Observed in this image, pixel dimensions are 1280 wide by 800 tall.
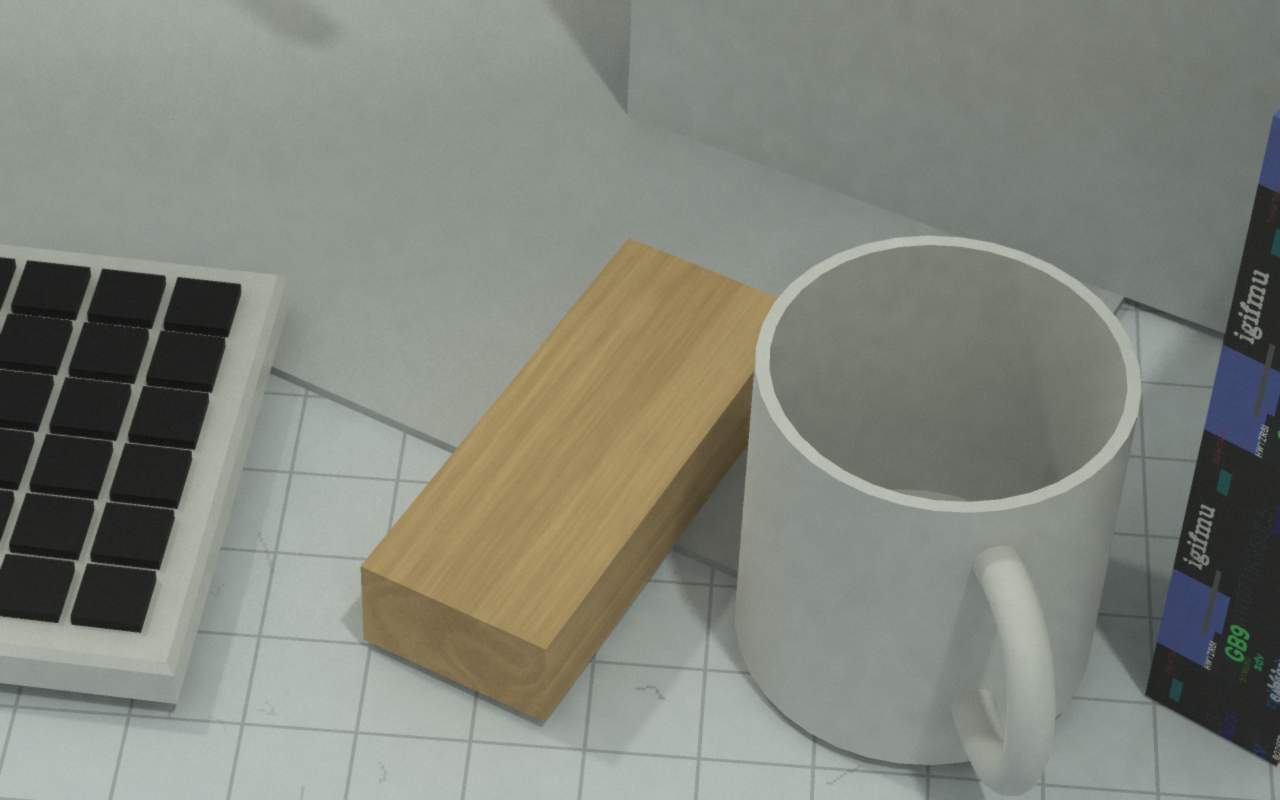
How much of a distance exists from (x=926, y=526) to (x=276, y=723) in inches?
6.40

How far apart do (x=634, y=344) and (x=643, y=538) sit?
0.185ft

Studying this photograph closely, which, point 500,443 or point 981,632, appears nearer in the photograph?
point 981,632

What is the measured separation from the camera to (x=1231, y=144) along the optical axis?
0.822m

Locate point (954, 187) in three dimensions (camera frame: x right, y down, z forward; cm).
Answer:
(8.1, -5.5, 87.5)

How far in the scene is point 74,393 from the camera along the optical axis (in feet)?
2.667

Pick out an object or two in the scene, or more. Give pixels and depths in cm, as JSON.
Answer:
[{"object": "block", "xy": [572, 483], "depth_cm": 78.6}]

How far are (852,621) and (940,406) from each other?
0.080 meters

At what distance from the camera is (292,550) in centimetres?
80.7

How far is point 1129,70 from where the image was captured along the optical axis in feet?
2.698

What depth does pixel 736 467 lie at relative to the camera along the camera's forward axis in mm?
826

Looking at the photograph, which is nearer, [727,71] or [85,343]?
[85,343]

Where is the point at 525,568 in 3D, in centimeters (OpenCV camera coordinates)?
(-2.6, 3.8, 76.8)

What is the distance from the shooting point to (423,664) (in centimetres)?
77.9

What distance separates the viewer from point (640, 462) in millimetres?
791

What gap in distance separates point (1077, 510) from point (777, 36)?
0.656 feet

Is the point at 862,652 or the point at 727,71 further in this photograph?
the point at 727,71

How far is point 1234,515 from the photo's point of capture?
2.393ft
